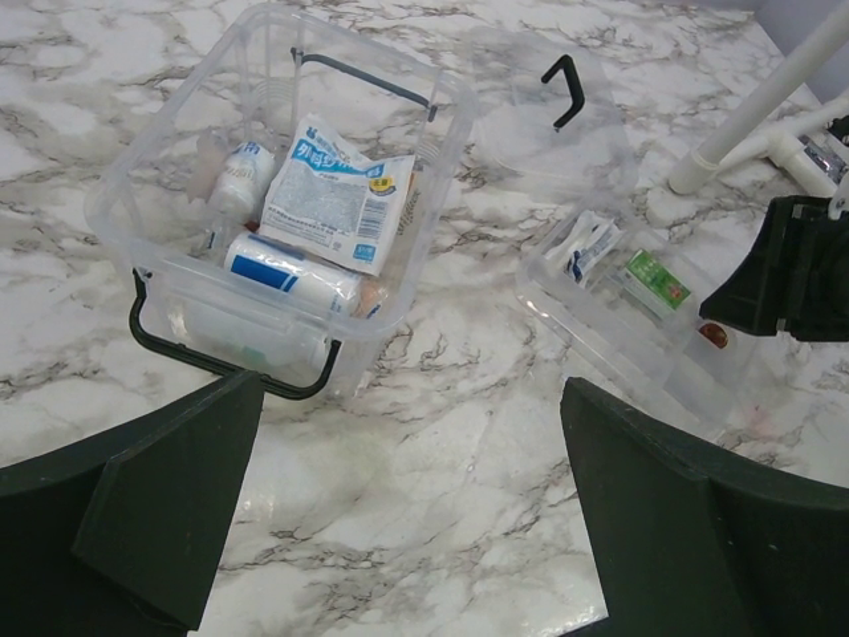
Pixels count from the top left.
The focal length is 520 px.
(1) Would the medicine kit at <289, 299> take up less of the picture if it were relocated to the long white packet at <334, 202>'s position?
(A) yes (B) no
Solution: A
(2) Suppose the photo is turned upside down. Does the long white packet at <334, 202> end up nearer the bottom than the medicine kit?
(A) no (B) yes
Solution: B
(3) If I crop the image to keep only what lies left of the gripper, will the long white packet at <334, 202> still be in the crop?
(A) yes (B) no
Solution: A
